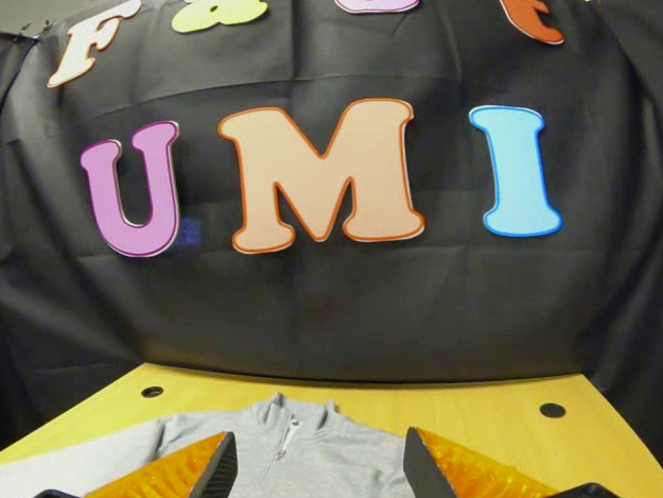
(1) Could you check which is nearer to the camera, the point at x=500, y=413 or the point at x=146, y=226?
Solution: the point at x=500, y=413
(2) i need the depth for the zipped collar at x=288, y=423
Answer in millimetres.
Solution: 510mm
(3) distance camera the point at x=408, y=170
Answer in millimetres.
Solution: 619mm
(4) Estimate the camera's range to the point at x=164, y=148. Answer in millimetres.
Solution: 603mm
